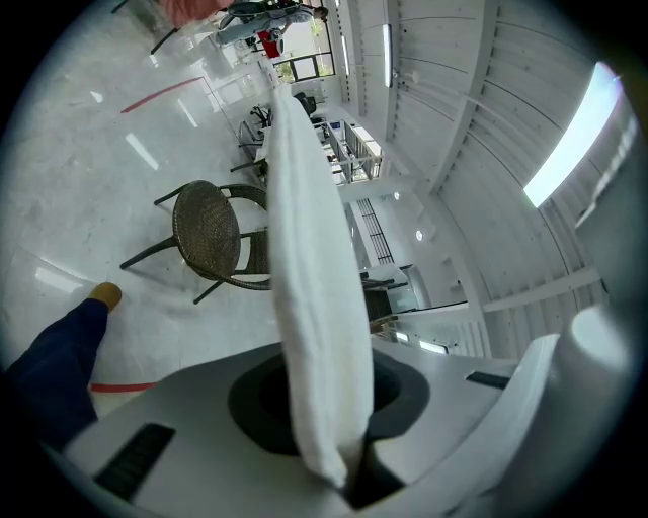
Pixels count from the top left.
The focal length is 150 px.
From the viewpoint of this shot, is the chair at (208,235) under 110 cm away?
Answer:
Yes.
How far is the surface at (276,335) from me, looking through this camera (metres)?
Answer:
Approximately 1.502 m.
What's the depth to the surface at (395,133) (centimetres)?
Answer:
Approximately 254.3 cm.
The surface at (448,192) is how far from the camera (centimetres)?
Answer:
Approximately 180.8 cm.
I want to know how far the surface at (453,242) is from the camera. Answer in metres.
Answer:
Approximately 1.701 m.
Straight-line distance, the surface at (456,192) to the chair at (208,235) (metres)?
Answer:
Approximately 2.704 m.
